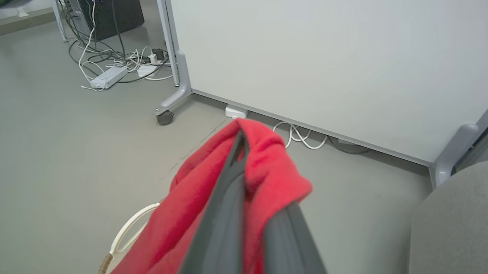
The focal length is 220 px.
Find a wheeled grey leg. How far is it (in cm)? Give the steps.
Location: (455, 149)
Opposite edges: (431, 183), (475, 124)
Apparent size = sqrt((475 - 431)^2 + (183 - 124)^2) = 74 px
Actual size ≈ 19.4 cm
Distance = focal length * actual size / apparent size = 220 * 19.4 / 74 = 57.7 cm
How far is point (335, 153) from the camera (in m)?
0.759
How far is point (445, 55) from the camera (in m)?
0.472
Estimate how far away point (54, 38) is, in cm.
161.1
